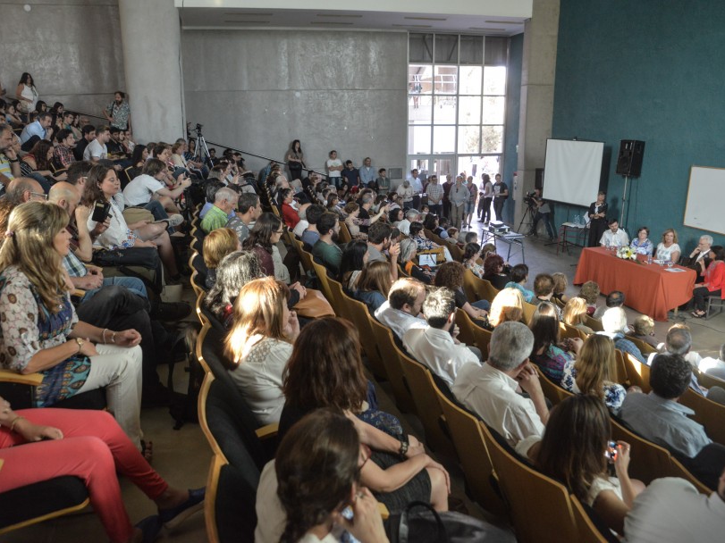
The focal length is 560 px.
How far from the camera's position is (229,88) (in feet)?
43.6

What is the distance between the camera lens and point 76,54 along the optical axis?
1157 cm

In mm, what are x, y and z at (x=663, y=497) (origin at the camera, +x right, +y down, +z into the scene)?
(915, 686, 1713)

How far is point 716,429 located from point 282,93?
12.2 meters

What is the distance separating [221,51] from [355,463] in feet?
44.0

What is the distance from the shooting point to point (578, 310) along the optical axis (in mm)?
4889

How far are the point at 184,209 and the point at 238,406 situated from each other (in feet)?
17.5

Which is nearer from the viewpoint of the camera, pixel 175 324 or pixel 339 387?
pixel 339 387

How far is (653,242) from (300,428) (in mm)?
10497

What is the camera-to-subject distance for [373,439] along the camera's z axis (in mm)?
1919

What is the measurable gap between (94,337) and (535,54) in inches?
480

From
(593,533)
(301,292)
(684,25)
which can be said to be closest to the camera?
(593,533)

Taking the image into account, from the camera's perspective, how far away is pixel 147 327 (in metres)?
3.17

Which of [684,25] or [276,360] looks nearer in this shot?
[276,360]

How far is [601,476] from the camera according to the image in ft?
6.65

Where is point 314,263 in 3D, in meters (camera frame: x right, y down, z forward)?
(-0.43, -0.07, 4.94)

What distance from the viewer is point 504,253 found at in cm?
1138

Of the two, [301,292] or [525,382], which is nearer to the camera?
[525,382]

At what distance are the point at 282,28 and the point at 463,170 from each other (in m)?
6.09

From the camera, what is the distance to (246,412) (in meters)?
2.20

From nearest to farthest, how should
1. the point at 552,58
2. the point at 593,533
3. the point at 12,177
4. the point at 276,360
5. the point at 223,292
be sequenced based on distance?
the point at 593,533, the point at 276,360, the point at 223,292, the point at 12,177, the point at 552,58

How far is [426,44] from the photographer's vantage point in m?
14.3

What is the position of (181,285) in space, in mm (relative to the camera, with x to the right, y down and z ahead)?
(-1640, 126, 5018)
